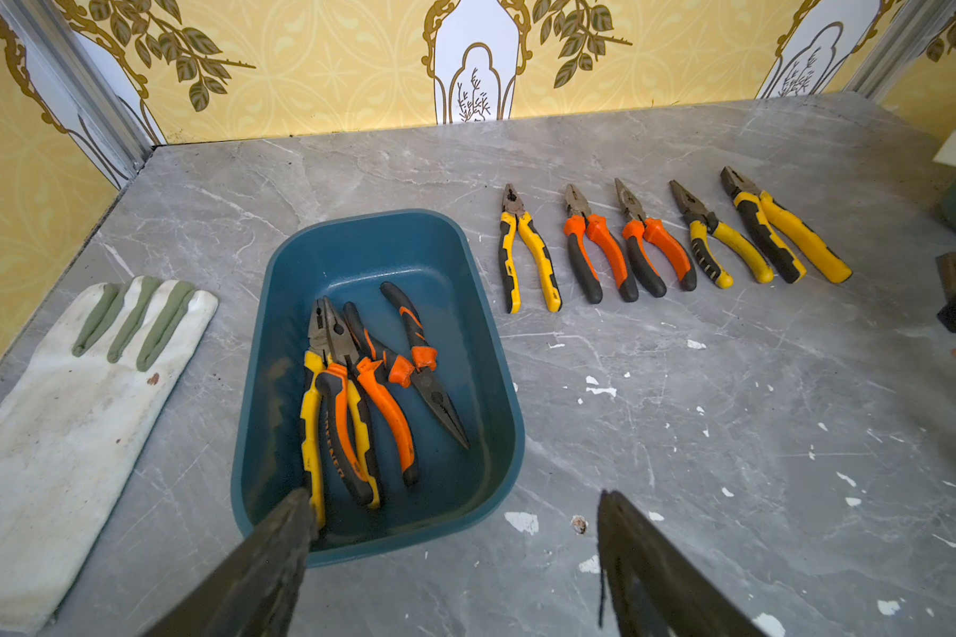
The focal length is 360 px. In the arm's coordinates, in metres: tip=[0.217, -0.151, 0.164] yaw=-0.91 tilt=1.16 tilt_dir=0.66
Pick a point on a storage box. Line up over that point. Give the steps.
Storage box: pixel (367, 258)
Where the gripper would land: (449, 571)
Gap right in the image ≈ -0.078 m
Gap up in the image ≈ 0.230 m
Image right, in the arm's axes = (cos(yaw), sin(yaw)) = (cos(-0.91), sin(-0.91)) = (0.614, -0.790)
Image up, in the arm's axes = (-sin(yaw), cos(yaw)) = (0.790, 0.614)
Move = gap right · image right + gap up · image up = -0.078 · (0.614, -0.790) + 0.230 · (0.790, 0.614) = (0.134, 0.203) m
Goal = tip + move = (0.217, -0.151) + (0.134, 0.203) = (0.351, 0.052) m
Distance to move = √(0.134² + 0.203²) = 0.243 m
Lined up before the move (within 0.02 m)? 0.243 ≥ 0.02, so no
